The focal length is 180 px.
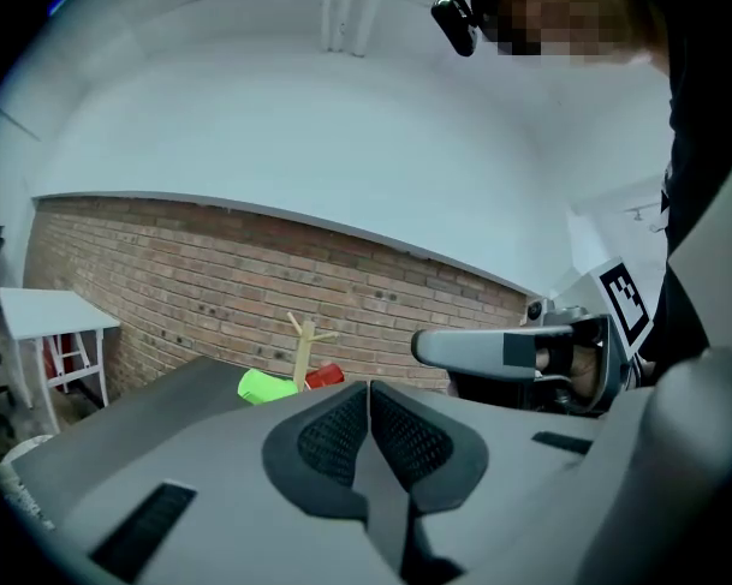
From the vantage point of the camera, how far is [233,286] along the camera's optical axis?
70.9 cm

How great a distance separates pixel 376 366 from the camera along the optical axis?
84.8 cm

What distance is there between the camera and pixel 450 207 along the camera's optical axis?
0.80m

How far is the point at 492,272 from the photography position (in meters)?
0.86

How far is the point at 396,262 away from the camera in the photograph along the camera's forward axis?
0.88 m

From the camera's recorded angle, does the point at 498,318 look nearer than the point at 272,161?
No

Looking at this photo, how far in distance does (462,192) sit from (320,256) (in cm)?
79.3

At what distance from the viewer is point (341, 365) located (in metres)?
0.81

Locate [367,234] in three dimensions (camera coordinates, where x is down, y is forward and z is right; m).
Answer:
(-0.243, 0.743, 0.005)

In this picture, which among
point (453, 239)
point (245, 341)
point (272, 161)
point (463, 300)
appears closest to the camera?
point (272, 161)

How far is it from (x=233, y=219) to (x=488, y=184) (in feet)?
4.53

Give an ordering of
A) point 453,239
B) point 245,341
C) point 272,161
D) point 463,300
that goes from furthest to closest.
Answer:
point 463,300 > point 453,239 > point 245,341 > point 272,161

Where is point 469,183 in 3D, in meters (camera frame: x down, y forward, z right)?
(-0.598, 0.826, 0.562)

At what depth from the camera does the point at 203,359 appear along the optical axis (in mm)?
623

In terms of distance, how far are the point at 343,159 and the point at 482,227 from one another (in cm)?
77.5

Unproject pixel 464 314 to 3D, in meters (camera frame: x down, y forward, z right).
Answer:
(0.126, 0.975, 0.572)

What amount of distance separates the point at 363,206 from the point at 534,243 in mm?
1195

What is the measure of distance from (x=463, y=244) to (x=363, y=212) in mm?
507

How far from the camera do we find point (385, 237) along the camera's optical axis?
0.73 meters

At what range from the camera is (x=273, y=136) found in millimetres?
618

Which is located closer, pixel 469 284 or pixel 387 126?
pixel 387 126

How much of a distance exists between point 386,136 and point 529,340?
1019 mm
